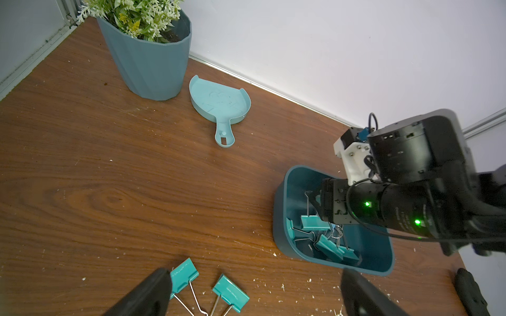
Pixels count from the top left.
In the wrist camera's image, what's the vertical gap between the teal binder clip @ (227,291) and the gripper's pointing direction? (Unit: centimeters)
18.2 centimetres down.

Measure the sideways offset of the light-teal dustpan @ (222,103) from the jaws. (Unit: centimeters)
7.5 centimetres to the left.

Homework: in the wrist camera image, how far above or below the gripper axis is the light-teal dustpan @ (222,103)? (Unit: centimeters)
2.5 centimetres up.

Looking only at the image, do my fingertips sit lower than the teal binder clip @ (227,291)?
No.

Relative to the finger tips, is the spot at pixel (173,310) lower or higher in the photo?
Lower.

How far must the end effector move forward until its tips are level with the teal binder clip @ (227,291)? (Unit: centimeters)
9.6 centimetres.

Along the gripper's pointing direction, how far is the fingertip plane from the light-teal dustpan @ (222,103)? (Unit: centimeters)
38.9 centimetres.

